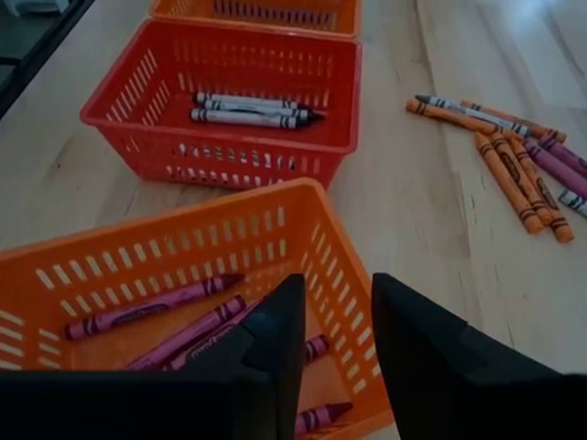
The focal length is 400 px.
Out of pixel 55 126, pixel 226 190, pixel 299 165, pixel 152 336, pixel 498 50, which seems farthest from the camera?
pixel 498 50

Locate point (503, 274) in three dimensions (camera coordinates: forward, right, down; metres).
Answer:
(0.234, 0.125, 0.032)

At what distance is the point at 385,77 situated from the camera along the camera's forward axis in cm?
34.8

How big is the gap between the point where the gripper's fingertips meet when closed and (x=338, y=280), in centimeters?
7.5

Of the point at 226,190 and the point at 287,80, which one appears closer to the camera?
the point at 226,190

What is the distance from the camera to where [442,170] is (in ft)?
0.932

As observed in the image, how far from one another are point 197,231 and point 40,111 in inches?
7.89

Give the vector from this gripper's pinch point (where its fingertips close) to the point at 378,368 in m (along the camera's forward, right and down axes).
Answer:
(0.054, 0.023, 0.042)

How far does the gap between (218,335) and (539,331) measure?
0.172 meters

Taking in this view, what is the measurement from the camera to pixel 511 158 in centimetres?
28.5

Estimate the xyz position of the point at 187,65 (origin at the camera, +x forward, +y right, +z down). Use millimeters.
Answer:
(302, -80, -117)

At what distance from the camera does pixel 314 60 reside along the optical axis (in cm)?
28.8

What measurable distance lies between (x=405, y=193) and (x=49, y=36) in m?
0.344

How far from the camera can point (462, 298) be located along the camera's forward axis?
0.224 m

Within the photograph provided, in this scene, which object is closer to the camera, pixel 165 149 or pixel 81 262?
pixel 81 262

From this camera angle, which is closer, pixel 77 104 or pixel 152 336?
pixel 152 336

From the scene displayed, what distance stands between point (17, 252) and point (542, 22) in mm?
511

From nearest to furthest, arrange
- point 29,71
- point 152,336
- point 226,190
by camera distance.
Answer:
point 152,336
point 226,190
point 29,71

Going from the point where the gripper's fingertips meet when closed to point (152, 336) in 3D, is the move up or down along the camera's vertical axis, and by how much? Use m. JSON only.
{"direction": "down", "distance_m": 0.040}

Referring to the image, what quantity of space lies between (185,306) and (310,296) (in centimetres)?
6.7

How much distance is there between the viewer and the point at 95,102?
0.226 metres

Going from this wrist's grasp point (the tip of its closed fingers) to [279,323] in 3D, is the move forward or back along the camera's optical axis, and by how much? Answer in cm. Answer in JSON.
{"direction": "back", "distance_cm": 3.4}

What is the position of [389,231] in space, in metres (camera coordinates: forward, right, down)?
(0.250, 0.061, 0.007)

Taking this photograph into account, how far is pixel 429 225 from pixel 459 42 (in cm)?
23.7

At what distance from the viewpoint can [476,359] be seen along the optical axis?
61 mm

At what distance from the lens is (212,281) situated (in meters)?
0.214

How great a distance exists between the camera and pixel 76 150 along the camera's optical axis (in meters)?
0.278
